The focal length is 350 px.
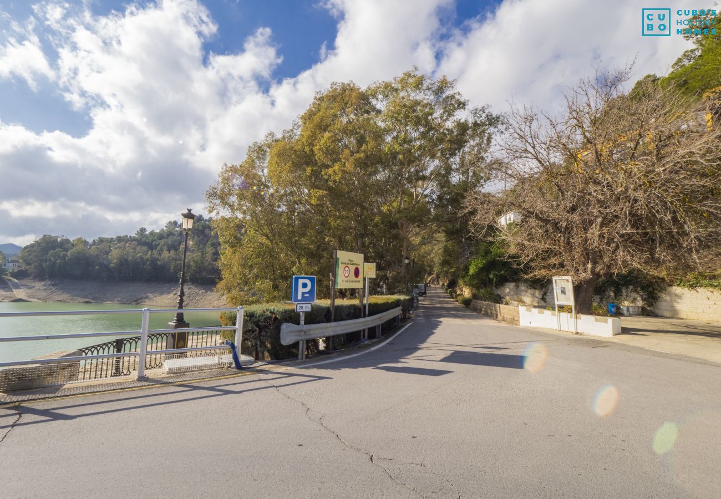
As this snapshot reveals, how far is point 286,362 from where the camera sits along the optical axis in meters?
7.09

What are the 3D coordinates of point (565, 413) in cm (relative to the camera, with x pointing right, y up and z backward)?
(261, -210, -443)

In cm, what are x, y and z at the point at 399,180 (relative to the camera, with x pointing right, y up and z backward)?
(296, 530, -2666)

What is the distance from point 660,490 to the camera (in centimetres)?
273

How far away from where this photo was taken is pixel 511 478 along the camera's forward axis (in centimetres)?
287

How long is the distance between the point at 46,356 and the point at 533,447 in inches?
432

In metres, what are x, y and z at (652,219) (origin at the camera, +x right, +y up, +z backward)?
(10.07, 1.04, -11.98)

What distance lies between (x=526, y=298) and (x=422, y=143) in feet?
46.5

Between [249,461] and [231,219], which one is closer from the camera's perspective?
[249,461]

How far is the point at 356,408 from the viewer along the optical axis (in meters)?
4.50

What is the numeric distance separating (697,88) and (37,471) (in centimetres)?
2981

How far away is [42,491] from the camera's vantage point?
2.60 meters

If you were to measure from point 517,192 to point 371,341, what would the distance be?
9.81 m

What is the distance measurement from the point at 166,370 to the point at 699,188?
1632 cm

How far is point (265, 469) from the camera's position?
9.68 ft

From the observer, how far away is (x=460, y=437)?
12.0 feet

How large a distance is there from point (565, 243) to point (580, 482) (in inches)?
521

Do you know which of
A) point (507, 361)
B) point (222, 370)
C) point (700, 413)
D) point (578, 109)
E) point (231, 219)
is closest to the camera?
point (700, 413)

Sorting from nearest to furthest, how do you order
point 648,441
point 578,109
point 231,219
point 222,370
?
1. point 648,441
2. point 222,370
3. point 578,109
4. point 231,219

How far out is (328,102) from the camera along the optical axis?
23328 millimetres

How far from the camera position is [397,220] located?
2548 centimetres

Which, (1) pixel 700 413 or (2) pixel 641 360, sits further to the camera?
(2) pixel 641 360

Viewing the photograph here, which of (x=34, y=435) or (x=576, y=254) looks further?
(x=576, y=254)
